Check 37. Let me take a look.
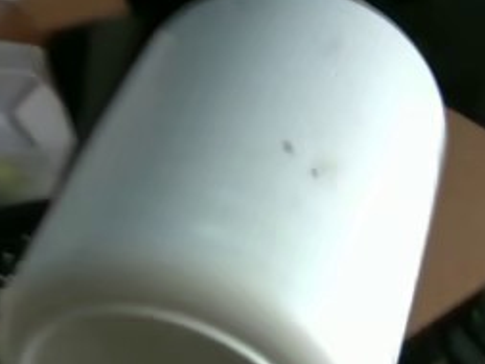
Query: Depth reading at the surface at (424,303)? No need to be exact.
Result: The depth is 0.92 meters.
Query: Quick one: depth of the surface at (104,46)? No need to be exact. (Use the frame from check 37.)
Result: 0.18 meters, roughly.
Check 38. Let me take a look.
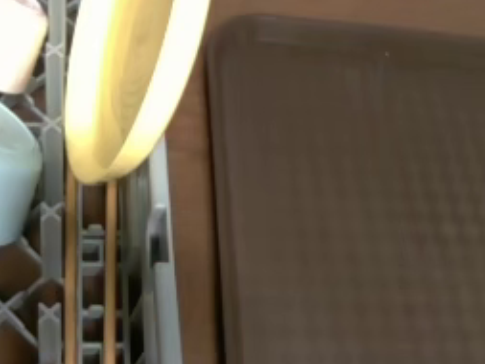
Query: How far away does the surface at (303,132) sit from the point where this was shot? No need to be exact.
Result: Looks like 0.48 meters.
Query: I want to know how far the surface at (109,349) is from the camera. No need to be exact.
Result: The surface at (109,349) sits about 0.34 meters away.
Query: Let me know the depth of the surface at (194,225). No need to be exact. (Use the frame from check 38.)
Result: Close to 0.42 meters.
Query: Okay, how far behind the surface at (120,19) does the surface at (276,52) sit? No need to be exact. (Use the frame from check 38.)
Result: Looks like 0.11 meters.
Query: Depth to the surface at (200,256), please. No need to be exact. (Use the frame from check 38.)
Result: The surface at (200,256) sits about 0.41 meters away.
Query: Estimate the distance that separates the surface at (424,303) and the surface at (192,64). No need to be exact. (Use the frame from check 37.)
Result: It's about 0.87 meters.
